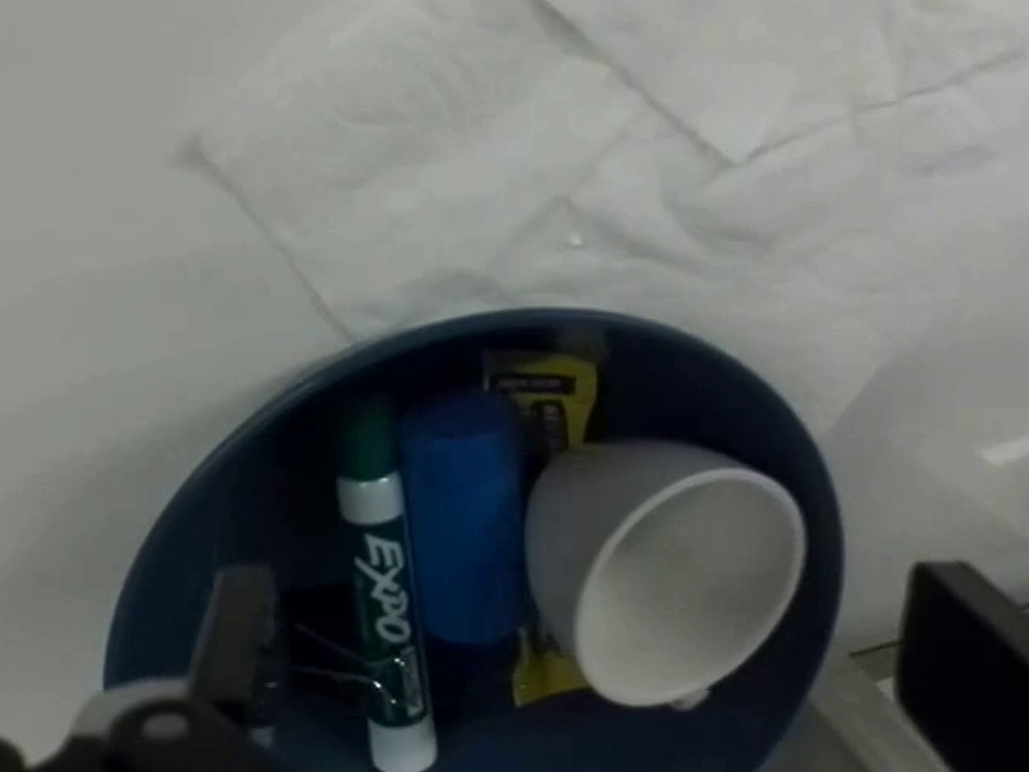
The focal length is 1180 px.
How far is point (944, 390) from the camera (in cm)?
34.4
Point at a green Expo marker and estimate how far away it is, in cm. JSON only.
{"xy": [388, 591], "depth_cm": 30.6}
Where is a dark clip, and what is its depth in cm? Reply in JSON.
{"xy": [321, 630], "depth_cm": 32.6}
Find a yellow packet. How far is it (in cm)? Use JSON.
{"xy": [545, 385], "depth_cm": 29.8}
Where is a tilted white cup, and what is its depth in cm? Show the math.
Position in the image: (681, 575)
Endpoints: (526, 573), (803, 573)
Size in the image = 803 - 526 = 277 px
Real size ≈ 6.6 cm
Distance = focal length · real size / size in the image = 1180 · 6.6 / 277 = 28.1 cm
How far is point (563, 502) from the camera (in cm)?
29.0
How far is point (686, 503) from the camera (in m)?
0.28
